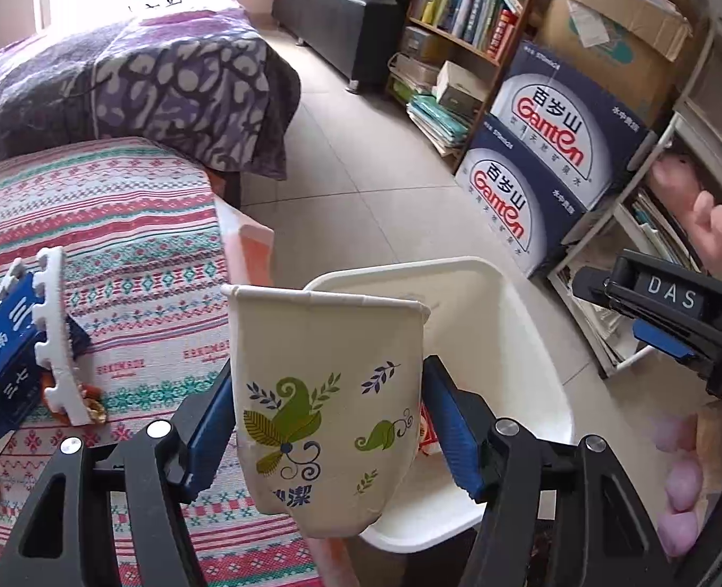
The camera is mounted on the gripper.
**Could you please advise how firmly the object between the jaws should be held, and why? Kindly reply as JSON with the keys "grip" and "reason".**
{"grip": "gentle", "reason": "It looks like a thin-walled paper cup that could be crushed by a hard squeeze."}

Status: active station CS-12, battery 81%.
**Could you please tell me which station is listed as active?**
The active station is CS-12.

**Need depth of the purple quilt near (128, 70) from the camera.**
0.294 metres.

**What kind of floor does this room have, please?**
A pale tiled floor.

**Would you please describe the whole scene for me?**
A black and blue gripper is holding a cream cup with a green and blue plant design, in front of a white bin. To the left are a patterned cloth and a purple and grey bed cover. Behind them are shelves of books and papers, and stacked Ganten boxes on a tiled floor.

